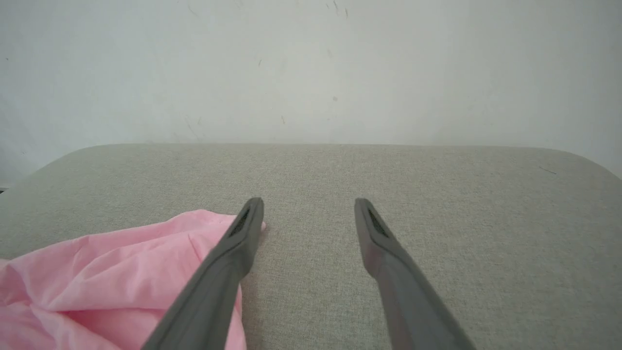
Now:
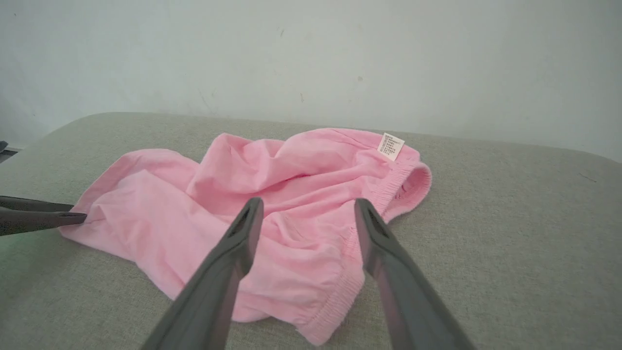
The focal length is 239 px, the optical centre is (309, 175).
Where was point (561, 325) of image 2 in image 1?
[525, 304]
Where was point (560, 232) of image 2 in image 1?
[522, 220]
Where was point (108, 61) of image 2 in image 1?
[96, 96]
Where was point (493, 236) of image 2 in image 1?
[459, 229]
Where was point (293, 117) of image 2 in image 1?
[277, 138]
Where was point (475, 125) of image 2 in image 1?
[445, 133]
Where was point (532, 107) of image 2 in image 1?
[494, 112]
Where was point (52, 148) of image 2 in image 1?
[41, 181]
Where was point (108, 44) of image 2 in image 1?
[97, 81]
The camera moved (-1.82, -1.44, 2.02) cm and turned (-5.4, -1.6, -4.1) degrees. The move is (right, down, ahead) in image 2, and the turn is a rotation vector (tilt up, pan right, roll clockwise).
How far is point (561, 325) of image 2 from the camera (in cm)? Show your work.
Match in image 1: (525, 304)
Lens distortion: too large to triangulate
Depth ≈ 16.4 cm
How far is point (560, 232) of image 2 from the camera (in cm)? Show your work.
Match in image 1: (522, 220)
Lens distortion: too large to triangulate
Depth ≈ 22.5 cm
